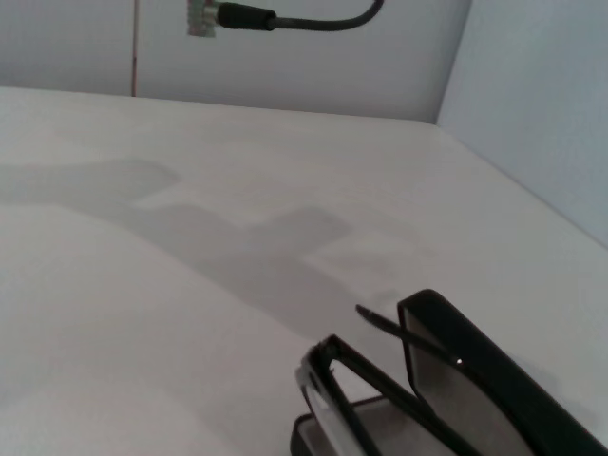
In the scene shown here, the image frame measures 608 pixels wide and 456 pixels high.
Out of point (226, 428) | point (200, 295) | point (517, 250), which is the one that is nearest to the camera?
point (226, 428)

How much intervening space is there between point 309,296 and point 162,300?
0.084 metres

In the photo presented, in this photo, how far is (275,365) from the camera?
11.20 inches

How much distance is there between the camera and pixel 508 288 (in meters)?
0.398

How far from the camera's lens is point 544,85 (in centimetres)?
53.1

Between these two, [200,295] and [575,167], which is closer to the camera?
[200,295]

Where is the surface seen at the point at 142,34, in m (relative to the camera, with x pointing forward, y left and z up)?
(0.567, 0.163, 0.191)

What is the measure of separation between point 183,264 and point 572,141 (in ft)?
1.182

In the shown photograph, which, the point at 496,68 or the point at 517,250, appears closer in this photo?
the point at 517,250

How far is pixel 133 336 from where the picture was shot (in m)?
0.281

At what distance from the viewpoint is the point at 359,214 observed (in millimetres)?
447

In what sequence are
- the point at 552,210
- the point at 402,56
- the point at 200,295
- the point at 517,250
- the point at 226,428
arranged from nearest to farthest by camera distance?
the point at 226,428
the point at 200,295
the point at 517,250
the point at 552,210
the point at 402,56

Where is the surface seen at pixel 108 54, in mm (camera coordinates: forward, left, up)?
(567, 197, 171)

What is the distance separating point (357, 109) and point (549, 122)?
21.3cm

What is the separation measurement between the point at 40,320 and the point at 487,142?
47.3 cm

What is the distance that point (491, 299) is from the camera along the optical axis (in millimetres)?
381

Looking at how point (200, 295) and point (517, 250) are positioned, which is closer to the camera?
point (200, 295)

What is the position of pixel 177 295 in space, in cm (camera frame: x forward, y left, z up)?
(31.4, 7.3, -3.6)

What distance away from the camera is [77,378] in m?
0.253

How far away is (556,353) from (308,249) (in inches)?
6.46

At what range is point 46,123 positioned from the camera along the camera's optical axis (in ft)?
1.555

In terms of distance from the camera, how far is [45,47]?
1.801 feet

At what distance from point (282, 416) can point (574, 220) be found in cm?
36.6
